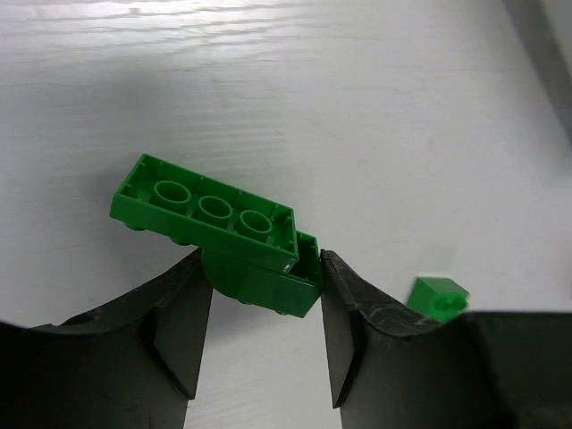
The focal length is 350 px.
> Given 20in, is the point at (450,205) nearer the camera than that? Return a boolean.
true
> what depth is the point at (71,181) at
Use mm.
145mm
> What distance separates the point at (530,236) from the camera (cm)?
27.0cm
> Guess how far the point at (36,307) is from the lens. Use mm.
160mm
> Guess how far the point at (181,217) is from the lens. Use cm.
11.4cm
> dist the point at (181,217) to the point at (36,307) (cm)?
10.1cm
